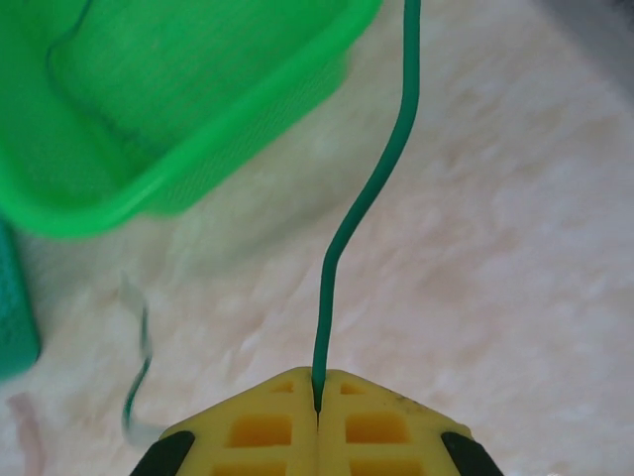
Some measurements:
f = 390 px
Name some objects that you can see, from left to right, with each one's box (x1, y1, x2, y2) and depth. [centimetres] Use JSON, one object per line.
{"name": "green plastic basket", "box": [0, 0, 381, 237], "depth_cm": 33.1}
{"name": "teal plastic object", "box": [0, 221, 41, 381], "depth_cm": 28.4}

